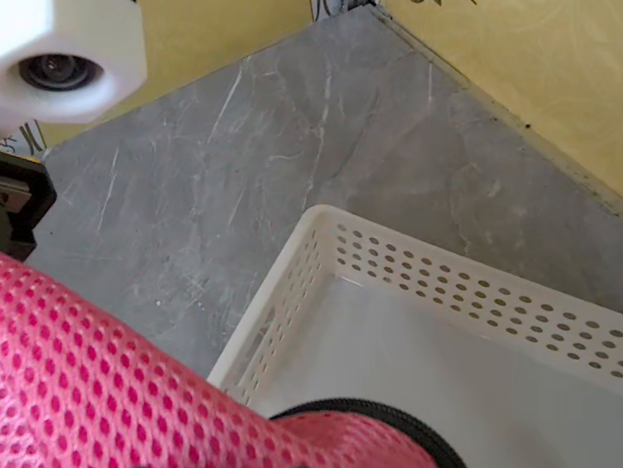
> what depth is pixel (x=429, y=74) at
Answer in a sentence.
Pixel (x=429, y=74) is at a depth of 733 millimetres.
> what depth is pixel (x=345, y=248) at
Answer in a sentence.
Pixel (x=345, y=248) is at a depth of 512 millimetres.
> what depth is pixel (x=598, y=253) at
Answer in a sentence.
Pixel (x=598, y=253) is at a depth of 576 millimetres.
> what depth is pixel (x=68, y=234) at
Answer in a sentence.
Pixel (x=68, y=234) is at a depth of 591 millimetres.
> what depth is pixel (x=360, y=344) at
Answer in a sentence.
Pixel (x=360, y=344) is at a depth of 515 millimetres.
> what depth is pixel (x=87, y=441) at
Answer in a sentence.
Pixel (x=87, y=441) is at a depth of 104 millimetres.
